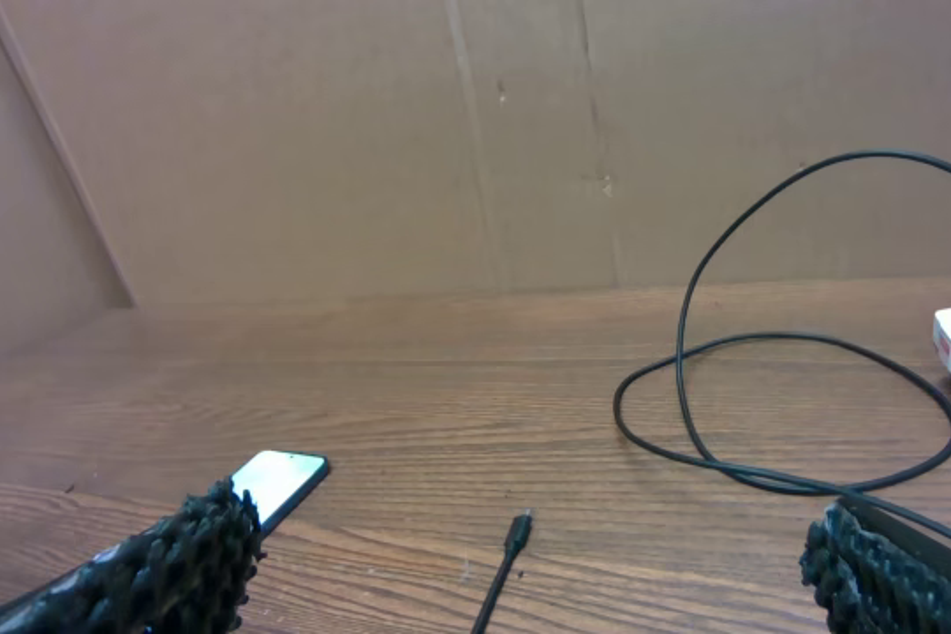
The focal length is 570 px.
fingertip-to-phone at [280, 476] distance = 403 mm
